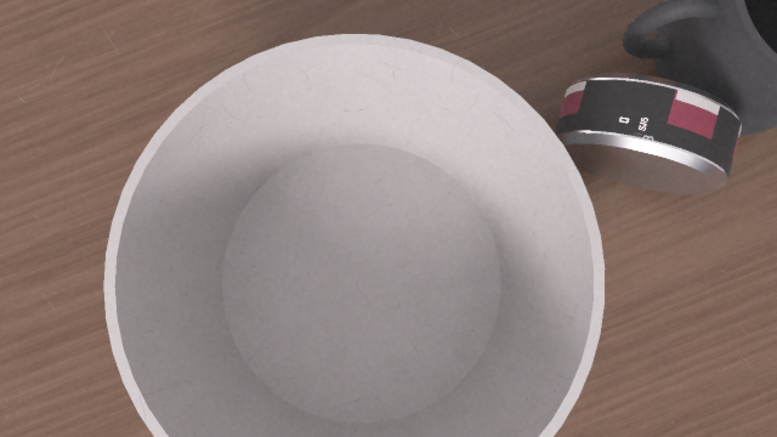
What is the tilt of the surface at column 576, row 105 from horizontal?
68°
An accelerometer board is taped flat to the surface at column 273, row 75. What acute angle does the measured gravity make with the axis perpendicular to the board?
78°
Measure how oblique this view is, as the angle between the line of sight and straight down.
6°
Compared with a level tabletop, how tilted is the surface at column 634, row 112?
24°
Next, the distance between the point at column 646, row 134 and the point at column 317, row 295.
187 millimeters
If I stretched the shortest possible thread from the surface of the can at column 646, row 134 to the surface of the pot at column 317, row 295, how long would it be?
20 millimeters
